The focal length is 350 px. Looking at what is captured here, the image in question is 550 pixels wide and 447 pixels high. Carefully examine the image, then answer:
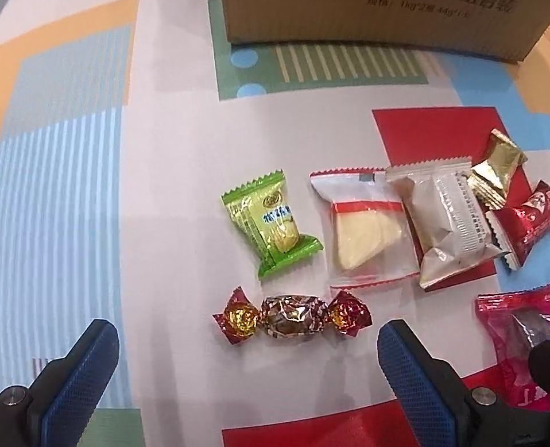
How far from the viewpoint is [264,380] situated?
0.143m

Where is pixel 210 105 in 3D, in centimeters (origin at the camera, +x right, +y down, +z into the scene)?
(-3.6, -6.7, 18.9)

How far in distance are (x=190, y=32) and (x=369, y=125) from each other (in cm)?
13.4

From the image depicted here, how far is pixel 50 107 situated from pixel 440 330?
0.265 m

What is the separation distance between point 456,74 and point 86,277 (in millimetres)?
257

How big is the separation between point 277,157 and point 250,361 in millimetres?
100

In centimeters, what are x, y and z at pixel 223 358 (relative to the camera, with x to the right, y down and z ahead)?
(-2.2, 5.9, 14.6)

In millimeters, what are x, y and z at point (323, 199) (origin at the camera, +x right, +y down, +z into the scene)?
(24, -12, 171)

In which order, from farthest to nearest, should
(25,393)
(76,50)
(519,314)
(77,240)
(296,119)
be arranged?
1. (76,50)
2. (296,119)
3. (77,240)
4. (519,314)
5. (25,393)

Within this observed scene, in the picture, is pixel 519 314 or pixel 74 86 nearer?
pixel 519 314

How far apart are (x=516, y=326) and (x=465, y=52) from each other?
0.627 feet

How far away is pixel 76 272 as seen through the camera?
6.17 inches

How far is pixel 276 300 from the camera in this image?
0.140 meters

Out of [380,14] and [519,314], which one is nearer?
[519,314]

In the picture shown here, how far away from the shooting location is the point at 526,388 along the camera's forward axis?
118 millimetres

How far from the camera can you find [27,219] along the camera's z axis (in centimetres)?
16.5

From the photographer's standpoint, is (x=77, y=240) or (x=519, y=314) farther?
(x=77, y=240)

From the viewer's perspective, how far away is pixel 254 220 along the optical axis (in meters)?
0.153

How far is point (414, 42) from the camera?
200mm

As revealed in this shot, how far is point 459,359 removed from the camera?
0.146 m

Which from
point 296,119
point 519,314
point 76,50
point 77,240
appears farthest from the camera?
point 76,50

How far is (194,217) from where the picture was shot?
0.549ft

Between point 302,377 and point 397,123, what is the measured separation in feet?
0.468
